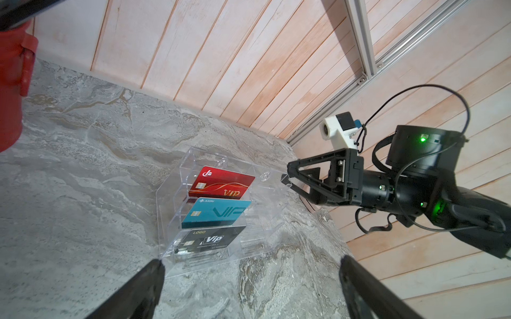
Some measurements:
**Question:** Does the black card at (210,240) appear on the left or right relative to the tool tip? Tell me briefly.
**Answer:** For the black card at (210,240), it's left.

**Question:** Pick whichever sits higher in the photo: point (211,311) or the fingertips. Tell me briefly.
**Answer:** In the photo, the fingertips appear higher than point (211,311).

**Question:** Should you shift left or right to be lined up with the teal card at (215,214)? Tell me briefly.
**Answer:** That's left.

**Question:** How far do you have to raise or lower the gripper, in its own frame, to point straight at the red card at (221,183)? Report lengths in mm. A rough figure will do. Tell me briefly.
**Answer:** Move 30 millimetres down.

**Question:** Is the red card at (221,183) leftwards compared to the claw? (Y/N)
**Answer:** Y

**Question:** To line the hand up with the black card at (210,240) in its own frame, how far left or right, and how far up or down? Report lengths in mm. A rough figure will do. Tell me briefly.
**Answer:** Move 51 millimetres left and 94 millimetres down.

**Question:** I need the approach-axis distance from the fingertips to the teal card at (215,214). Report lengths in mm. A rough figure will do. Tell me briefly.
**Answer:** 108 millimetres forward.

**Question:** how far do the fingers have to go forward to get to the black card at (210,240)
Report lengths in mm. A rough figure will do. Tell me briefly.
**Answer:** Around 97 millimetres forward.

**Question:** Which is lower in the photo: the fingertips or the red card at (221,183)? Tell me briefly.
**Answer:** In the photo, the fingertips appear lower than the red card at (221,183).

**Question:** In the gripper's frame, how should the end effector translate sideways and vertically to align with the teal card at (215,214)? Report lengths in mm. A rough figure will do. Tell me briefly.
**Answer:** It's 43 millimetres left and 64 millimetres down.

